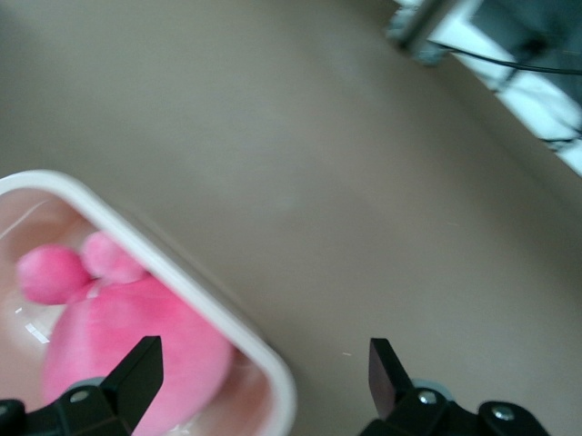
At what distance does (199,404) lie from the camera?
0.333m

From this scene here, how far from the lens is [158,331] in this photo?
12.27 inches

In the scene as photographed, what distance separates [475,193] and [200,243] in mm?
363

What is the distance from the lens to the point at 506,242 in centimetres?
46.6

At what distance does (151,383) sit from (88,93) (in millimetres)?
414

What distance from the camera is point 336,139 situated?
45.1 cm

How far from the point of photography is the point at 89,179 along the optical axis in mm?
427

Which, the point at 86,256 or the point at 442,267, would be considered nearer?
the point at 86,256

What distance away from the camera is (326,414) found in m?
0.444

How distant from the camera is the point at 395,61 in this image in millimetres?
458

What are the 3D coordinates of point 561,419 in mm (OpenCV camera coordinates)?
(357, 266, 466)

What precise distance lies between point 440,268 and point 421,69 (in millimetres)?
263

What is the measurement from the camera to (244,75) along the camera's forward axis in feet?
1.454

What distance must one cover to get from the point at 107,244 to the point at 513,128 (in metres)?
0.504

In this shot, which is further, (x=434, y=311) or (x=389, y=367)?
(x=434, y=311)

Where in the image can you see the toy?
(126, 345)

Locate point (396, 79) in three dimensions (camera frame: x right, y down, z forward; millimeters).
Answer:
(135, -183, 458)
